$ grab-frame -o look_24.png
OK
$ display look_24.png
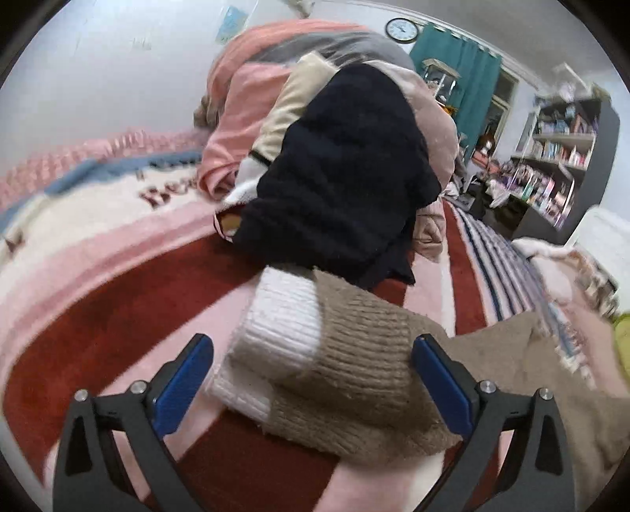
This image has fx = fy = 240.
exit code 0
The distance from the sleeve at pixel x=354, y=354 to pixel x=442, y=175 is 52 centimeters.
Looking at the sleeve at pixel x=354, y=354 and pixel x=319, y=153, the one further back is pixel x=319, y=153.
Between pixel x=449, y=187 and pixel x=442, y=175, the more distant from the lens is pixel x=449, y=187.
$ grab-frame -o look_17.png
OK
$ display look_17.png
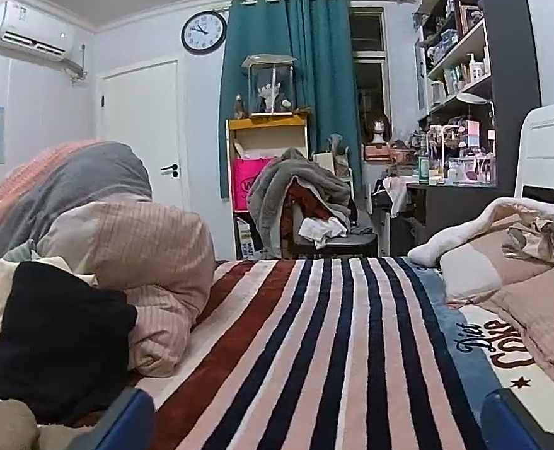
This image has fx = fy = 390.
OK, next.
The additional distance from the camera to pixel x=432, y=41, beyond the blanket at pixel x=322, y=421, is 182 centimeters.
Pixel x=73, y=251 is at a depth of 69 centimeters.
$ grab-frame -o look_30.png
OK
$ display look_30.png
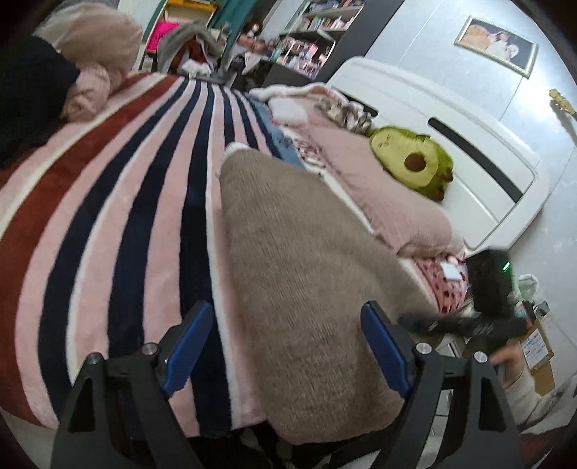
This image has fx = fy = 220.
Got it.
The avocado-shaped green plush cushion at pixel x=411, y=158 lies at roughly 66 centimeters from the camera.
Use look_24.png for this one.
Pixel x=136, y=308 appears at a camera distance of 13 centimeters.
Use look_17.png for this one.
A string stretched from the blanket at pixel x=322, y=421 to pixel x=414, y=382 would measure 18 centimeters.
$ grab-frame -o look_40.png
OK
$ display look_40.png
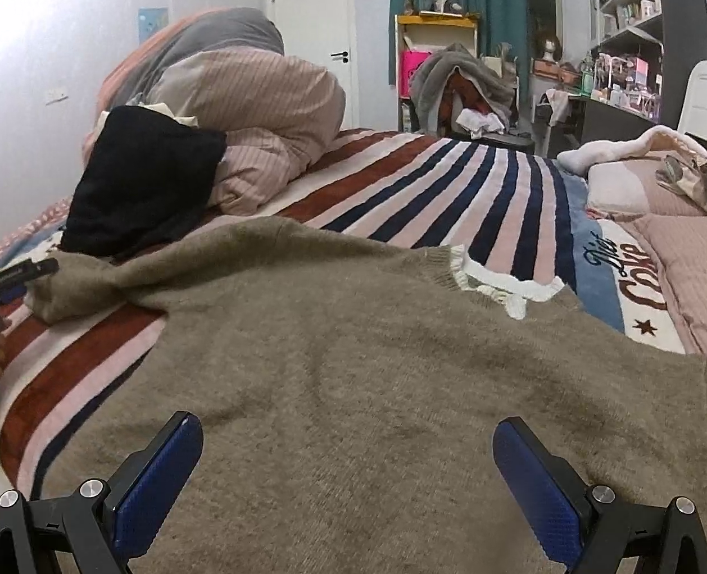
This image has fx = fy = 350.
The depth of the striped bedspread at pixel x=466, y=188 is 69 centimeters.
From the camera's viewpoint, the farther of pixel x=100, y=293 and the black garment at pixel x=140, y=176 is the black garment at pixel x=140, y=176.
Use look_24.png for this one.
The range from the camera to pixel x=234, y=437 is 10 centimeters.
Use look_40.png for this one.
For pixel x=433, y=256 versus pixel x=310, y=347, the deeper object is pixel x=433, y=256.
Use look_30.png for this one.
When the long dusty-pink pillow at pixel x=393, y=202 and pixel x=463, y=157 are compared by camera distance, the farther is pixel x=463, y=157.
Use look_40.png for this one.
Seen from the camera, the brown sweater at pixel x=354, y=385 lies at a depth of 24 centimeters.
